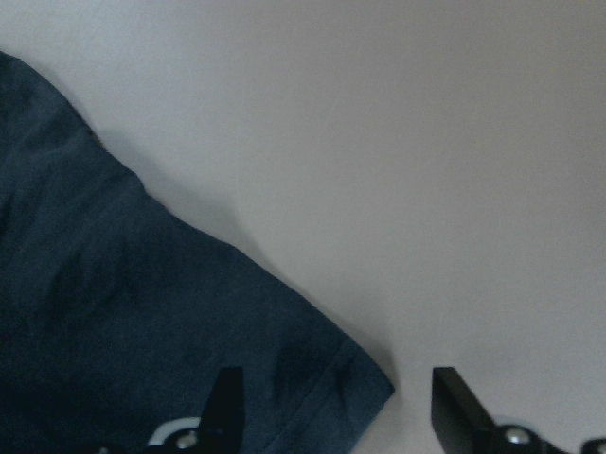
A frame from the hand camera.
Is the spot at pixel (x=213, y=18) in front of the spot at pixel (x=301, y=211), as seen from the camera?
Answer: No
What's the camera depth reading for the spot at pixel (x=240, y=104), in centimeters?
Answer: ~22.4 centimeters
Along the viewing direction, how far away is the spot at pixel (x=179, y=418), in centimeters?
Answer: ~17.3 centimeters
